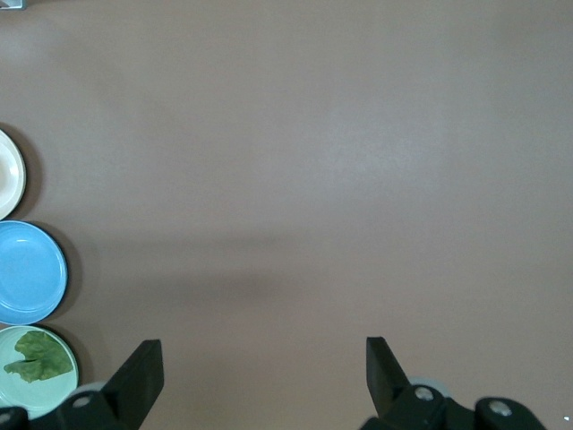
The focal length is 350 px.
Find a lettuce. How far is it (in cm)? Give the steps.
Pixel: (38, 357)
Edge pixels: (30, 383), (53, 338)
Size in the image = √((53 - 30)² + (383 - 338)²) = 51 px
Real size ≈ 10.1 cm
Depth = focal length · real size / size in the image = 350 · 10.1 / 51 = 69.3 cm
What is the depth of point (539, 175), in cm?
59.5
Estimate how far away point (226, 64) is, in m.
0.613
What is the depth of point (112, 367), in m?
0.671
